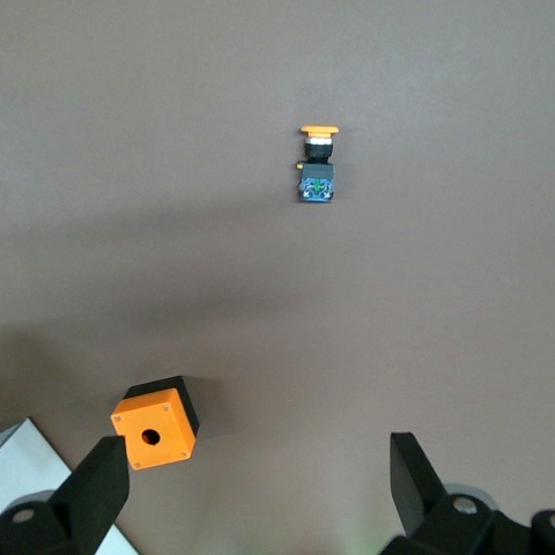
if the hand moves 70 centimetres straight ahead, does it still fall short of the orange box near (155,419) Nope.
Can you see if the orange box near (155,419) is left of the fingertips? Yep.
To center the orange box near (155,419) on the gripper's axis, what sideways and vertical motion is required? Left 13.6 centimetres, then down 13.7 centimetres.
